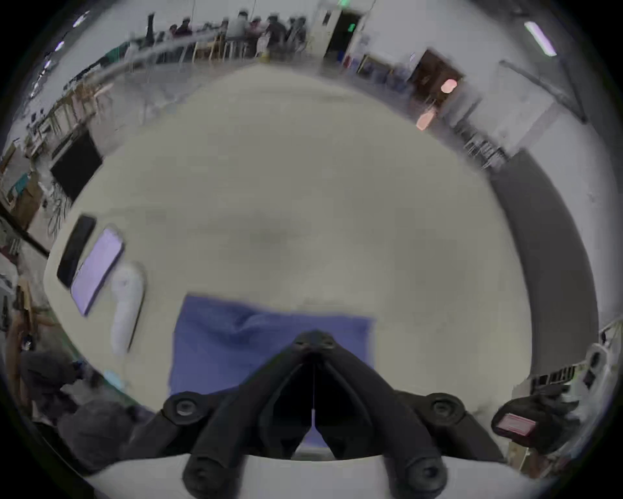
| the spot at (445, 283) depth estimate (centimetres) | 39.3 |
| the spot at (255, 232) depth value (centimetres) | 31.5 |
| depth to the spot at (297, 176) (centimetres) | 39.3 |
